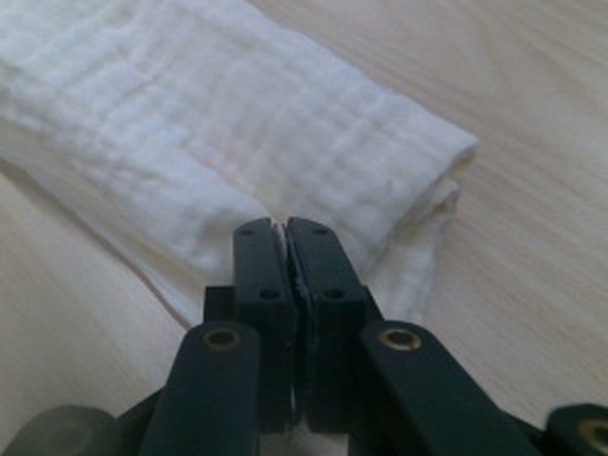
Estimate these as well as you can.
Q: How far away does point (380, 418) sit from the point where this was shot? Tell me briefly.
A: The distance between the lens and point (380, 418) is 64 mm.
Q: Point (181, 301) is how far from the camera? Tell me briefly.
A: The photo places point (181, 301) at a depth of 98 mm.
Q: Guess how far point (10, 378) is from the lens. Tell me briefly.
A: Along the camera's viewing axis, point (10, 378) is 102 mm out.
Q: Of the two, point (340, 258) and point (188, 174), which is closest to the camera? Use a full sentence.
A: Weighing point (340, 258) against point (188, 174) for camera distance, the nearer is point (340, 258).
